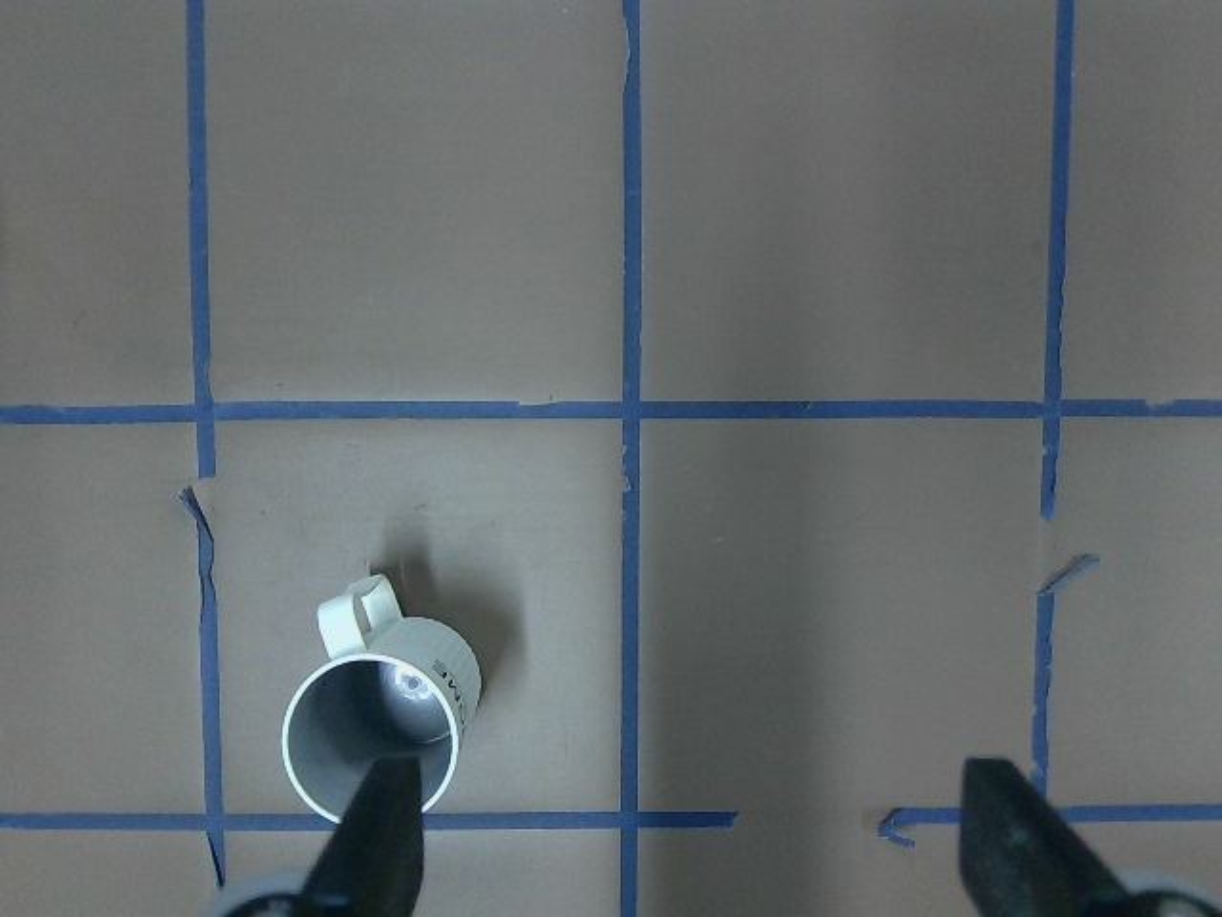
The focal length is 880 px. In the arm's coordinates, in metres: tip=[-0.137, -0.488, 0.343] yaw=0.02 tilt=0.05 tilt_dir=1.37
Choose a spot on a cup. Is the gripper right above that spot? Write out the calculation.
Cup: at (396, 692)
Where the gripper would land: (631, 530)
Gap right in the image ≈ -0.136 m
Gap up in the image ≈ -0.092 m
Image right, in the arm's axes = (cos(yaw), sin(yaw)) = (cos(0.02), sin(0.02)) = (1.000, 0.020)
Image up, in the arm's axes = (-sin(yaw), cos(yaw)) = (-0.020, 1.000)
Move = gap right · image right + gap up · image up = -0.136 · (1.000, 0.020) + (-0.092) · (-0.020, 1.000) = (-0.134, -0.095) m
Goal = tip + move = (-0.137, -0.488) + (-0.134, -0.095) = (-0.271, -0.583) m
Distance to move = √((-0.134)² + (-0.095)²) = 0.164 m
Lined up (within 0.02 m)? 0.164 ≥ 0.02, so no
